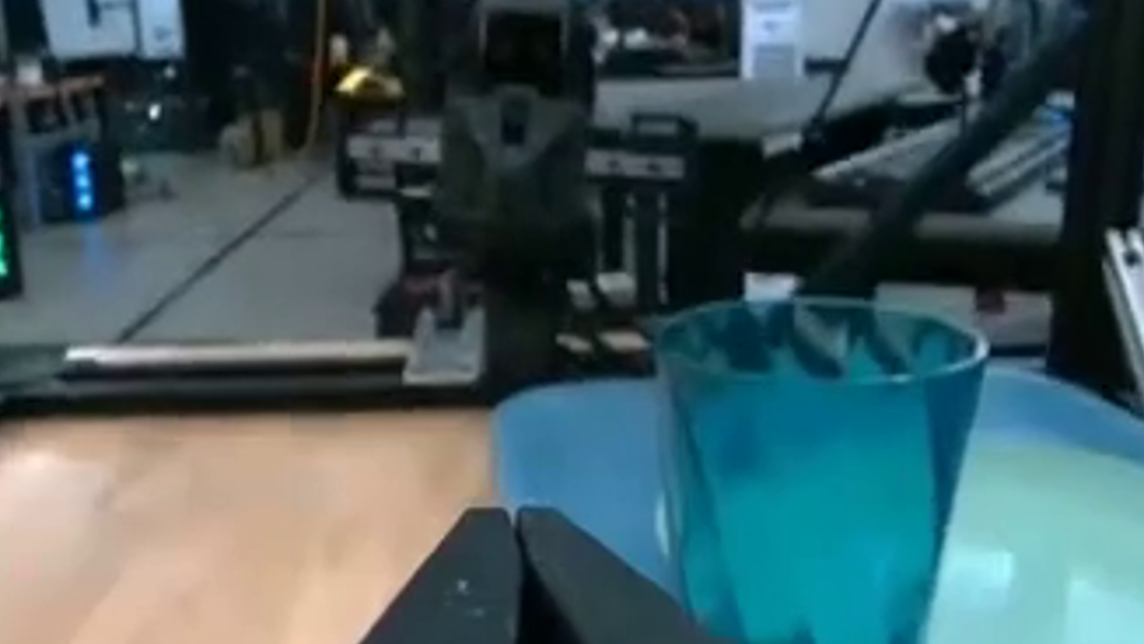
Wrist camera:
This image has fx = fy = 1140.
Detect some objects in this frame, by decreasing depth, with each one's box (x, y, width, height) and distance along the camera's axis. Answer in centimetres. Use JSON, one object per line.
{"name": "cardboard box", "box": [217, 108, 73, 60], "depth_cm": 552.9}
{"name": "black computer tower", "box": [35, 140, 91, 84], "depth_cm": 527.5}

